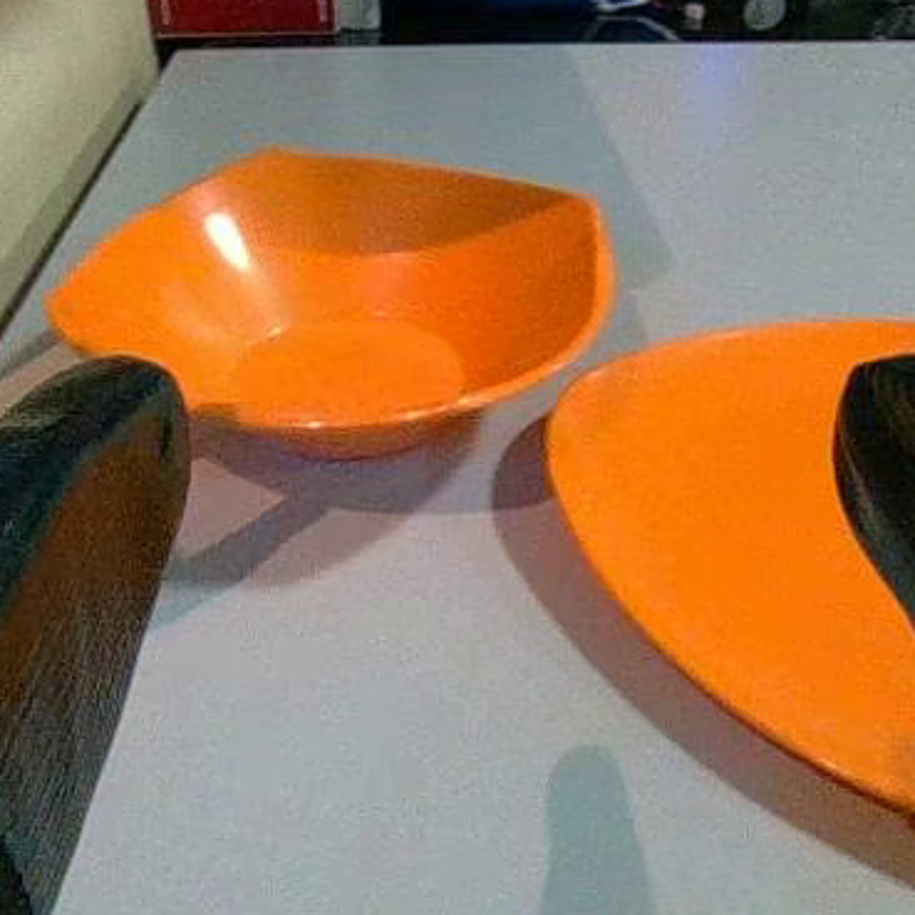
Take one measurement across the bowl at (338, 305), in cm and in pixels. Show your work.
Actual size ≈ 18.0 cm
Endpoints: (75, 269), (591, 340)
Apparent size = √((591 - 75)² + (340 - 269)²) = 521 px
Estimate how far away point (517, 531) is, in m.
0.31
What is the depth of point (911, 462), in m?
0.09
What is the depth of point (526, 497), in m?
0.32
